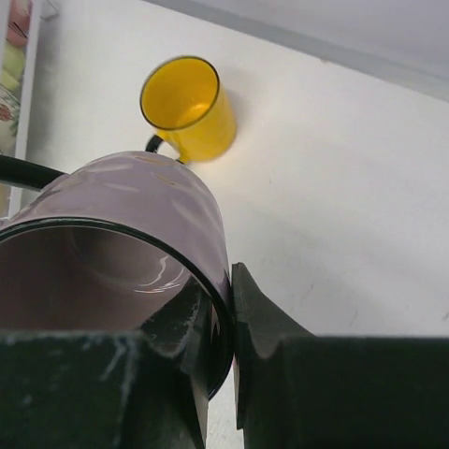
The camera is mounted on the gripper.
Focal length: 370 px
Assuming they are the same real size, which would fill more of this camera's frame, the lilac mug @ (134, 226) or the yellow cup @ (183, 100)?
The lilac mug
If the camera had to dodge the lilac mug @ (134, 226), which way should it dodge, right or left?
Right
